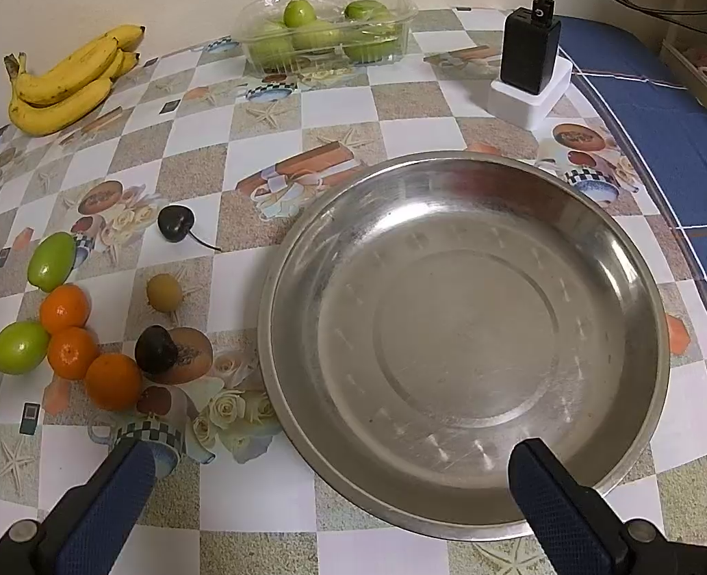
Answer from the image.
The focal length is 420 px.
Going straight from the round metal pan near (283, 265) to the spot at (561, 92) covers 13.1 in.
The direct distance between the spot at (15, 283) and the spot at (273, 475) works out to 12.5 in.
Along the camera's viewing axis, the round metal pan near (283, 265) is 9.5 in out.
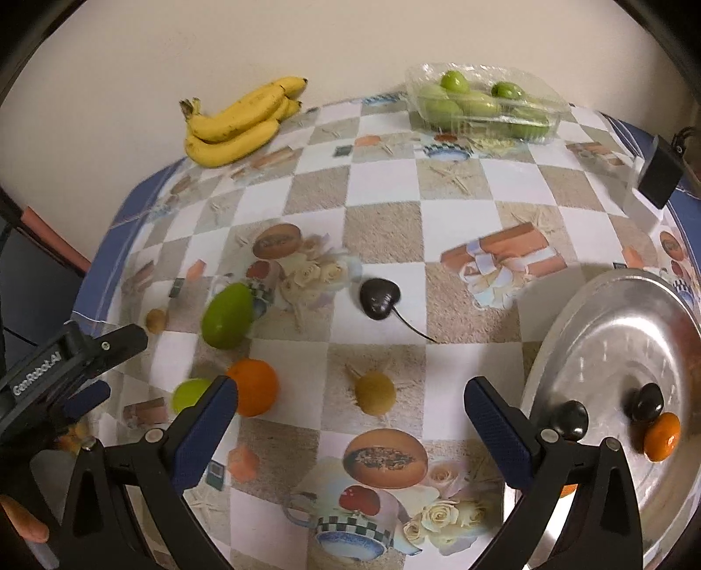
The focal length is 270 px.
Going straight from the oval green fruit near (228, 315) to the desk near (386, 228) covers 5.6 in.
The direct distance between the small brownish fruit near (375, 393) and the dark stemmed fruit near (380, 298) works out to 2.4 in.
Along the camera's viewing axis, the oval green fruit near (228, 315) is 7.4 in out.
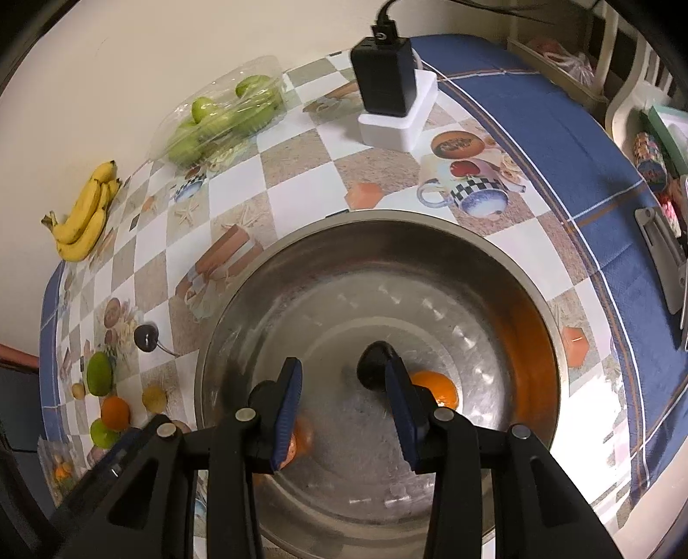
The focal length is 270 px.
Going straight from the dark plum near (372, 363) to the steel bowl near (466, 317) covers 2.7 in.
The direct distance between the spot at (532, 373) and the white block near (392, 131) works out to 8.2 in.
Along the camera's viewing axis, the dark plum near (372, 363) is 5.7 in out.
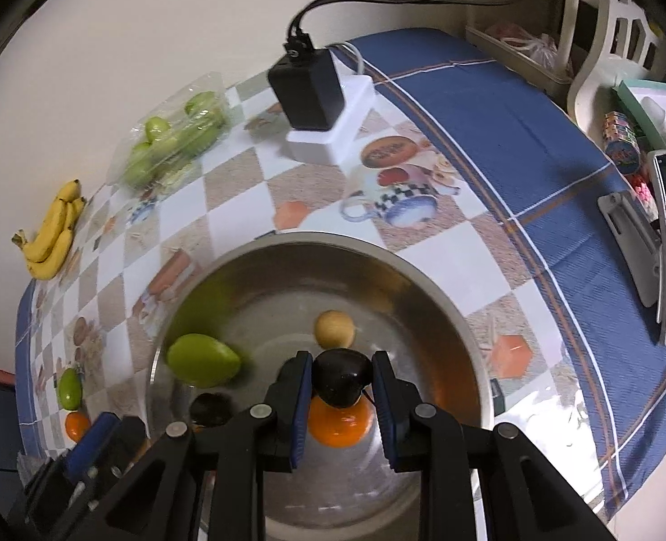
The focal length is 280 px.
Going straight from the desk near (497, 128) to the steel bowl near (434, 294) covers 8.2 in.
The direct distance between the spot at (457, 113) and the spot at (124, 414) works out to 18.6 in.
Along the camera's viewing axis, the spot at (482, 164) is 8.1 in out.
